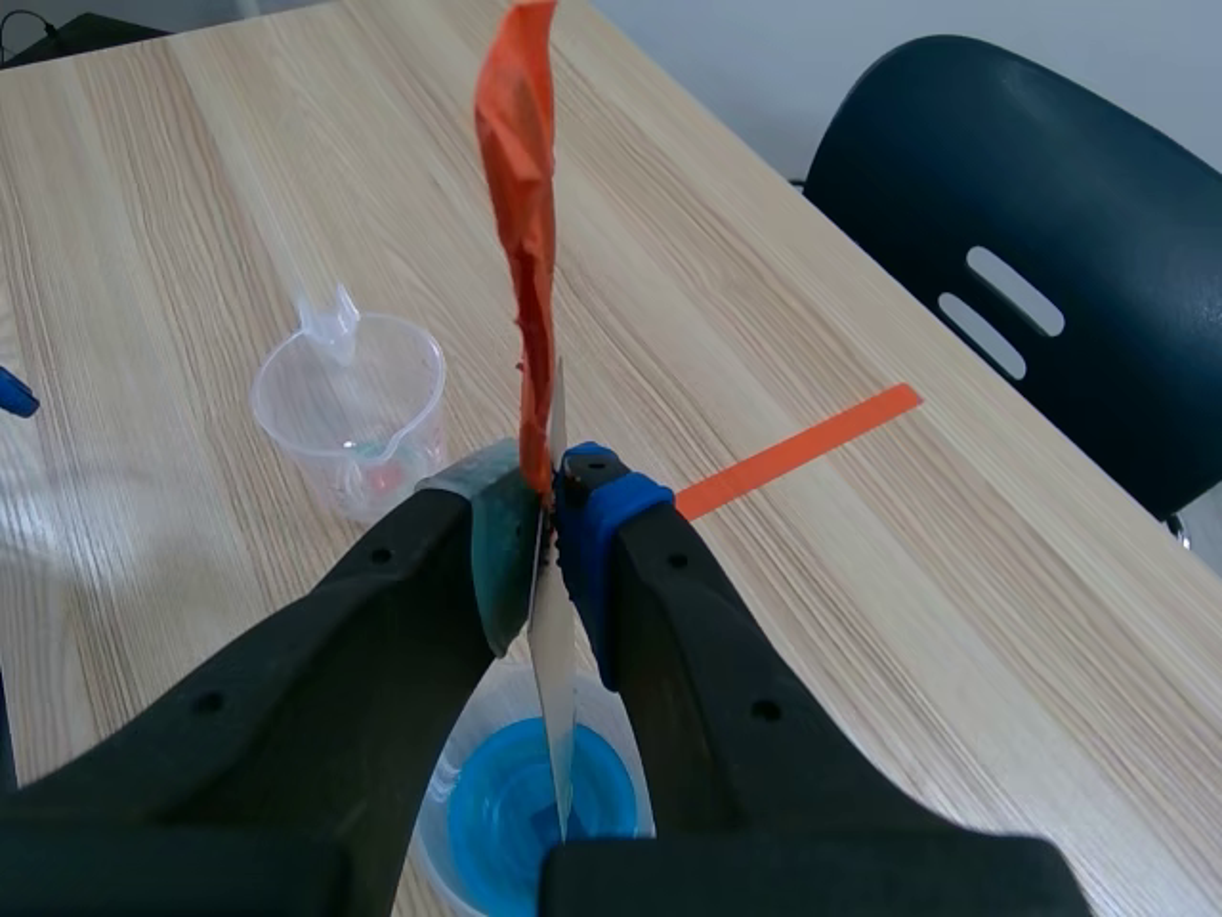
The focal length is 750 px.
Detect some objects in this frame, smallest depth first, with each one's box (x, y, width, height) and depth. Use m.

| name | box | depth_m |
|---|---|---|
| clear plastic cup | [412, 663, 241, 254] | 0.328 |
| blue liquid | [447, 718, 191, 199] | 0.330 |
| clear plastic cup | [250, 287, 197, 236] | 0.439 |
| orange paper strip | [676, 384, 246, 138] | 0.457 |
| dark blue chair | [804, 36, 418, 484] | 0.673 |

